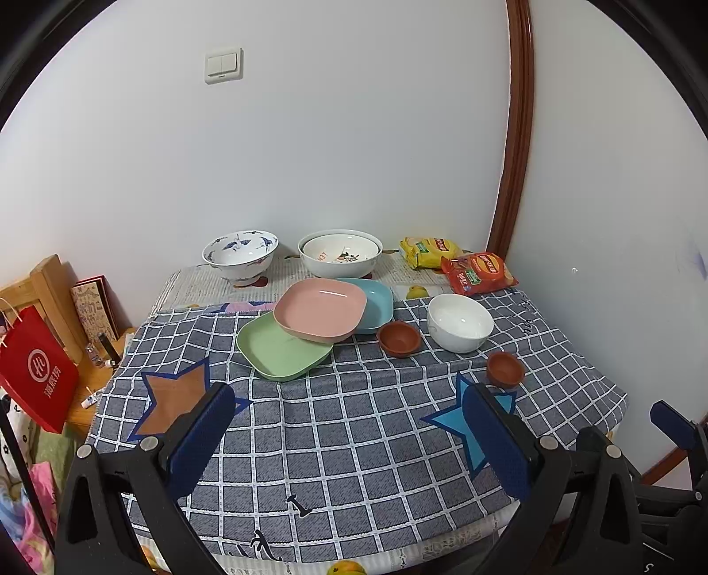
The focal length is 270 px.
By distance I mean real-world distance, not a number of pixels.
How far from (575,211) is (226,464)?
0.884 metres

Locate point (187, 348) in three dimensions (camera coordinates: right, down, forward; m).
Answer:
(-0.272, 0.068, 0.396)

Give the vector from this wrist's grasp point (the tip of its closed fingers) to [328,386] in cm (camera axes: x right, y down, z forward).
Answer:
(-2.9, 7.6, 24.2)

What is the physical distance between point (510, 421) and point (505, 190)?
2.815 ft

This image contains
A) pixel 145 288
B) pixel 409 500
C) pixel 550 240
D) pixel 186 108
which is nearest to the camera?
pixel 409 500

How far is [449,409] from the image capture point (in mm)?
356

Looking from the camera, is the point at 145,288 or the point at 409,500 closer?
the point at 409,500

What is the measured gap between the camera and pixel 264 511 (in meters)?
0.232

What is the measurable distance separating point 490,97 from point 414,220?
1.544 ft

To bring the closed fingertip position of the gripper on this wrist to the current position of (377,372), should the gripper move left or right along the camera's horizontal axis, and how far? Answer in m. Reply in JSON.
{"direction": "right", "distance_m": 0.040}

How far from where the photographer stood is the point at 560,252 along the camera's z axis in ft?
1.868

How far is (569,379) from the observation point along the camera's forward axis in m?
0.378

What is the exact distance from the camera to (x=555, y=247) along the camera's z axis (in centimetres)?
58.4

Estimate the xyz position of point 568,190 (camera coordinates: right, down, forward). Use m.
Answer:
(0.575, -0.309, 0.493)

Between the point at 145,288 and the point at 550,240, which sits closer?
the point at 550,240

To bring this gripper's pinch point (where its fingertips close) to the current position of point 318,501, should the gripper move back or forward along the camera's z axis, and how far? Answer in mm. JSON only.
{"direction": "forward", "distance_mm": 119}

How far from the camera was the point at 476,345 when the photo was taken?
1.349 feet

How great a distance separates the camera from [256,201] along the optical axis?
620mm

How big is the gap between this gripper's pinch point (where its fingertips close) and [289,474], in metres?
0.227

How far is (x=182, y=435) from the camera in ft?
0.224

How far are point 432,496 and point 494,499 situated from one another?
8.3cm

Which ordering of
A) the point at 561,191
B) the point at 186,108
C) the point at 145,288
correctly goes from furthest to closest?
the point at 145,288 > the point at 561,191 > the point at 186,108

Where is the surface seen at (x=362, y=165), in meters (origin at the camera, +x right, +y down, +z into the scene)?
(0.031, -0.361, 0.625)

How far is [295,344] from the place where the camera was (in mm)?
449

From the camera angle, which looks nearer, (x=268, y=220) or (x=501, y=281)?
(x=501, y=281)

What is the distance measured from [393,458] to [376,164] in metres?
0.647
